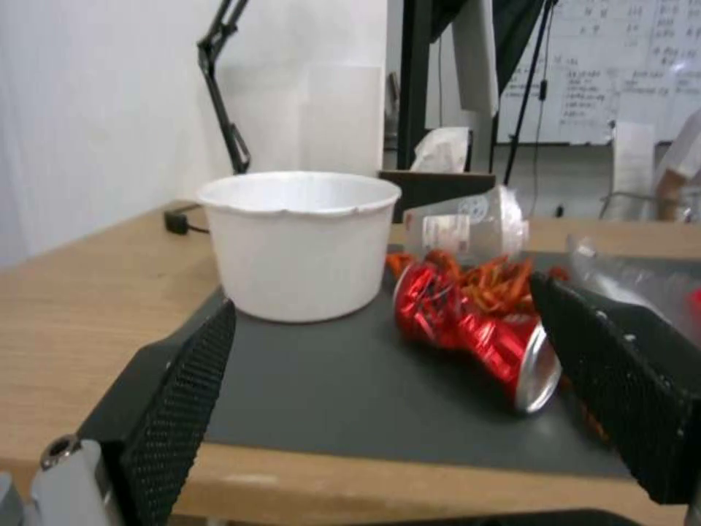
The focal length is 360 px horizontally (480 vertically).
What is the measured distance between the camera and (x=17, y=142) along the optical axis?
85.1cm

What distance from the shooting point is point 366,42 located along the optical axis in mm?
735

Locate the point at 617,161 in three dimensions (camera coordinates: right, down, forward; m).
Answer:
(1.343, -0.400, 1.768)

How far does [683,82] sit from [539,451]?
302.5 cm

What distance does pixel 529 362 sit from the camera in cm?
22.7

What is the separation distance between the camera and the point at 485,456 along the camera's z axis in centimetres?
21.4

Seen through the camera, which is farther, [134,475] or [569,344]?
[569,344]

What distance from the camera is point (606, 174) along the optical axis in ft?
8.526

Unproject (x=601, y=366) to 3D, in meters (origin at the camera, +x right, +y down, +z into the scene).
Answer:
(0.061, 0.018, 0.085)

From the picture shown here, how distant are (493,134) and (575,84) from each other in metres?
0.558

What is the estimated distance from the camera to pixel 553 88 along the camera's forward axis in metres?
2.339

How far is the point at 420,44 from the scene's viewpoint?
2.805 ft

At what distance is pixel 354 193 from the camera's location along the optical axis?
0.492 metres

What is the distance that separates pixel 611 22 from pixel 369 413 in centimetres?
285.1

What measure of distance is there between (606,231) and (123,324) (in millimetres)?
826

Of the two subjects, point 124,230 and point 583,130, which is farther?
point 583,130

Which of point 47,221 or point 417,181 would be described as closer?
point 417,181

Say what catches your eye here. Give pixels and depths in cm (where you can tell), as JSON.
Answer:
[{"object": "white bowl", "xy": [299, 245], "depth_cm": 31.8}, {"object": "crushed red can", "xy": [475, 340], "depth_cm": 24.4}, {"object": "clear white-lidded cup", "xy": [468, 222]}]
